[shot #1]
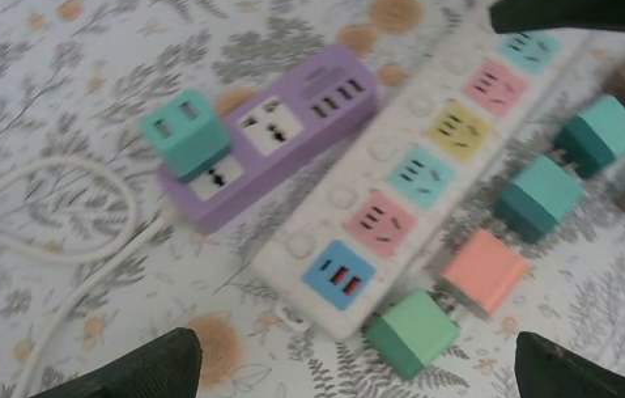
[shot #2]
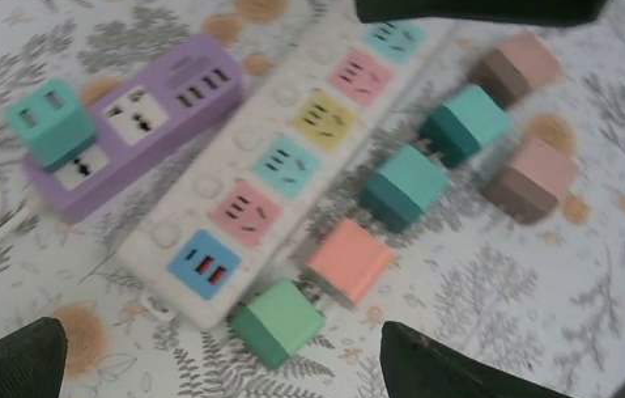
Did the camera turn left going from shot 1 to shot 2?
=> No.
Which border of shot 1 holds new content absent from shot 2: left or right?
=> Left.
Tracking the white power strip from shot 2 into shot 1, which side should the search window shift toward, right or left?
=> Right.
